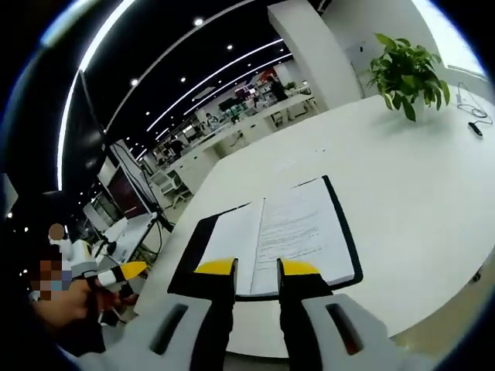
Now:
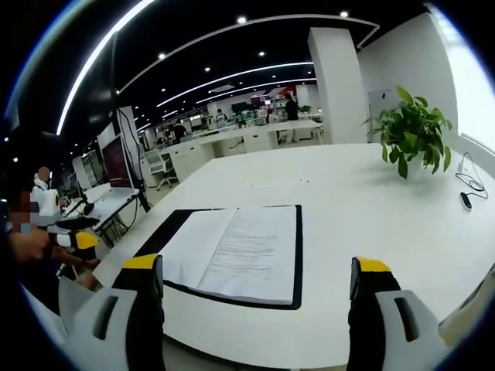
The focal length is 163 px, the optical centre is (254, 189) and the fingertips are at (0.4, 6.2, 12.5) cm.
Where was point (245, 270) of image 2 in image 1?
[295, 258]
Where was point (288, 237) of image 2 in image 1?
[328, 210]
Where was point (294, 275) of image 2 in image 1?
[347, 247]
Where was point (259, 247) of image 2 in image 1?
[302, 230]
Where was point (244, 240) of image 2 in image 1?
[283, 228]
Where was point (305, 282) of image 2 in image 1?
[359, 251]
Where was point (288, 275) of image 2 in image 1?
[342, 249]
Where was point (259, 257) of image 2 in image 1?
[305, 240]
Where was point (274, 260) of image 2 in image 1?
[322, 238]
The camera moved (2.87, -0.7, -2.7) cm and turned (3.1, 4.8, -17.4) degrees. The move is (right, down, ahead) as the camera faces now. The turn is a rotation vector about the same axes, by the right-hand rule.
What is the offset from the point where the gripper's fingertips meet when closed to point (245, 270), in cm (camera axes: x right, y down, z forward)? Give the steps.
In image 1: (295, 258)
Lens distortion: too large to triangulate
Depth by eye: about 30.0 cm
Right of the camera: about -1.7 cm
Down from the camera: about 16.3 cm
From the fingertips = (right, down, depth) - fingertips = (-1.7, 16.3, 30.0) - (0.4, 6.2, 12.5) = (-2.1, 10.1, 17.5) cm
Between the fingers? no
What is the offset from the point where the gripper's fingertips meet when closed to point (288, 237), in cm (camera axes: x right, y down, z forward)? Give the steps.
In image 1: (328, 210)
Lens distortion: too large to triangulate
Depth by eye: about 36.2 cm
Right of the camera: about 8.1 cm
Down from the camera: about 11.3 cm
From the fingertips = (right, down, depth) - fingertips = (8.1, 11.3, 36.2) - (0.4, 6.2, 12.5) = (7.7, 5.1, 23.7) cm
Between the fingers? no
